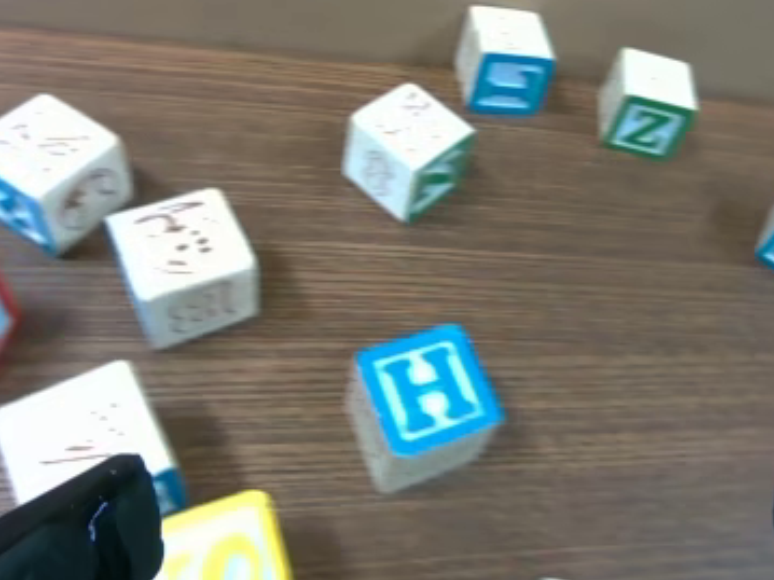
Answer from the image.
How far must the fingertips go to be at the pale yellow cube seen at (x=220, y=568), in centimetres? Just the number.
7.8
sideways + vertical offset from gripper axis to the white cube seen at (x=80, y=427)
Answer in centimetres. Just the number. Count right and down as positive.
-8.7, 3.2
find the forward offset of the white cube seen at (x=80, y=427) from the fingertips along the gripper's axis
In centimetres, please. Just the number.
4.9
